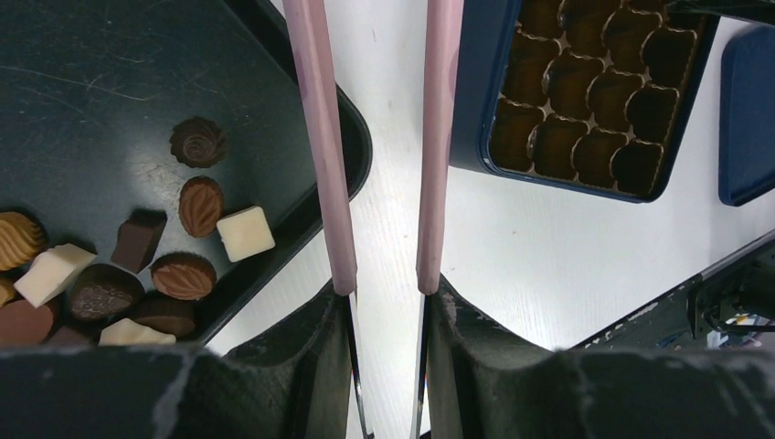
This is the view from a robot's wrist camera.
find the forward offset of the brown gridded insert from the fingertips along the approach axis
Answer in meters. Roughly 0.181 m.
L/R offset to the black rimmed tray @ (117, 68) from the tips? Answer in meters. Roughly 0.142 m to the left for the black rimmed tray @ (117, 68).
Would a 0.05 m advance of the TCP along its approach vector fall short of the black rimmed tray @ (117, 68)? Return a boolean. True
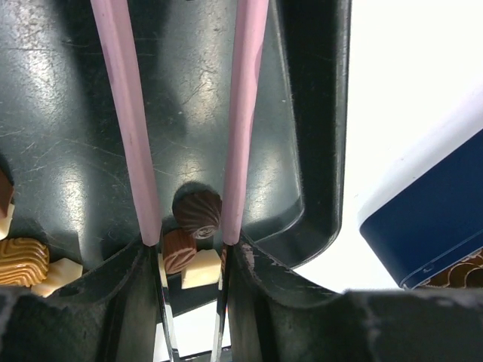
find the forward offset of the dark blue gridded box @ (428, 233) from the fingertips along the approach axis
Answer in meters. Roughly 0.037 m.
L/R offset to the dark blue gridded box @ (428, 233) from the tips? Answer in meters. Roughly 0.167 m to the right for the dark blue gridded box @ (428, 233).
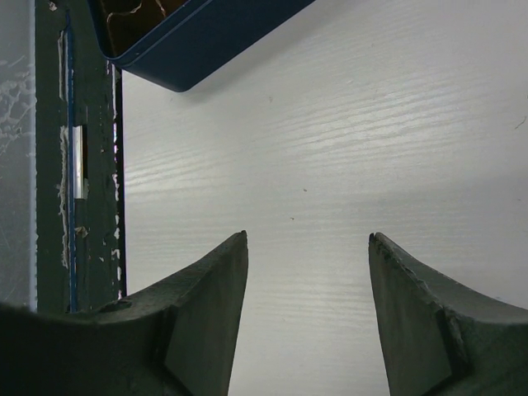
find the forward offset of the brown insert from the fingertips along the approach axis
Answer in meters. Roughly 0.180 m.
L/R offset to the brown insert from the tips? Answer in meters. Roughly 0.127 m to the left for the brown insert.
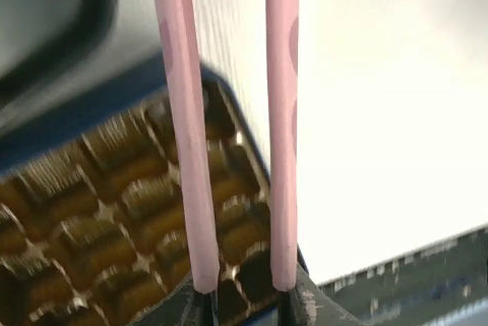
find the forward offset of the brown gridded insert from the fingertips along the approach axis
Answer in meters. Roughly 0.062 m.
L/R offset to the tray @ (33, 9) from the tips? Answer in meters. Roughly 0.111 m to the left for the tray @ (33, 9).
